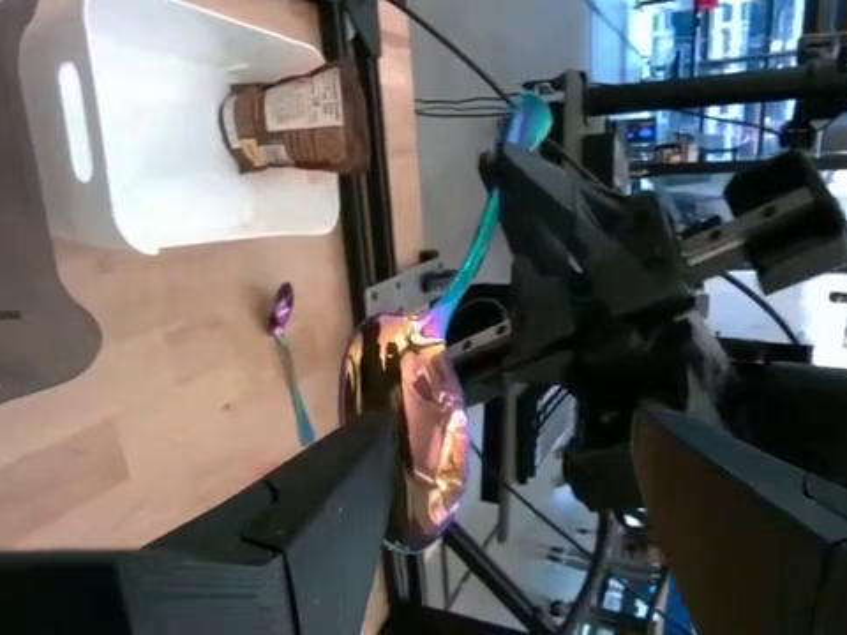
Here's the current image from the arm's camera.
What's the grasp width for the brown packet?
(a) 3.1 centimetres (b) 6.5 centimetres
Answer: (b) 6.5 centimetres
Pick the nearer of the white bin and the iridescent spoon at <283, 298>.
(a) the white bin (b) the iridescent spoon
Answer: (a) the white bin
